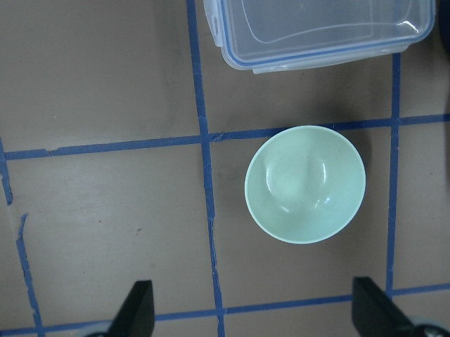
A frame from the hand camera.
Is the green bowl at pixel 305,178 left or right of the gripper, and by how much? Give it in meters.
0.088m to the right or so.

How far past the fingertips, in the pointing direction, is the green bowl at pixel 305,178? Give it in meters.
Estimated 0.260m.

